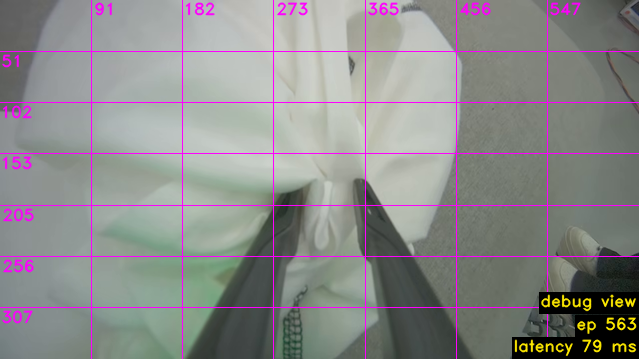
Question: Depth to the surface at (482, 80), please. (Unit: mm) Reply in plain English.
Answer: Looks like 233 millimeters.

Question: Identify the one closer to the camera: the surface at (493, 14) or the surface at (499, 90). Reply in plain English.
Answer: It's the surface at (499, 90).

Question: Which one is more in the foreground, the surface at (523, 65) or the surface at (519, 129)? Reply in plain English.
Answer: The nearer one is the surface at (519, 129).

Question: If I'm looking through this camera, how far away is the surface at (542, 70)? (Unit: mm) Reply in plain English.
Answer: That's 269 millimeters.

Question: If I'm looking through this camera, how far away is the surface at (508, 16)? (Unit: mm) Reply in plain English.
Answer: Depth: 294 millimeters.

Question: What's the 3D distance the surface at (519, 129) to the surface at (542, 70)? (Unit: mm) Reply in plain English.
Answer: About 118 millimeters apart.

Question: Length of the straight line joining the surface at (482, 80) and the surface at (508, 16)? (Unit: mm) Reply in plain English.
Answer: 146 millimeters or so.

